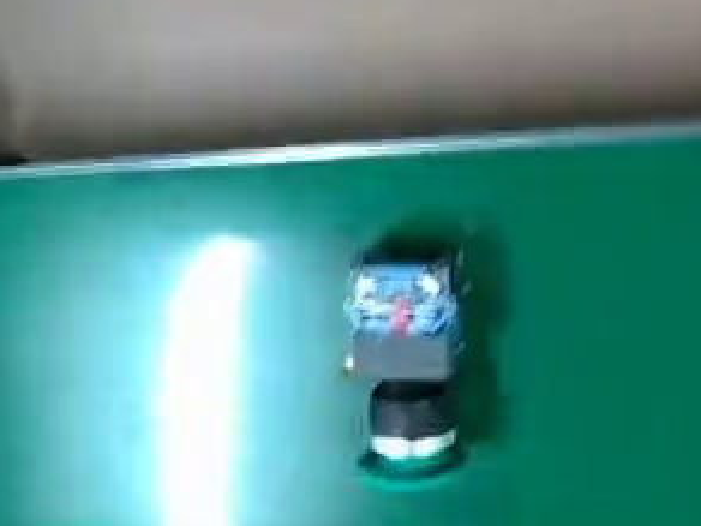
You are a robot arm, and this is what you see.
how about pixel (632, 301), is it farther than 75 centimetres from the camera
Nope
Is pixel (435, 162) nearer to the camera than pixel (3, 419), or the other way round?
Pixel (435, 162)
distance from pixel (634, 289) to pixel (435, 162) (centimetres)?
8.0 centimetres
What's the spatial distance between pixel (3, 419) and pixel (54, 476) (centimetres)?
3.0 centimetres
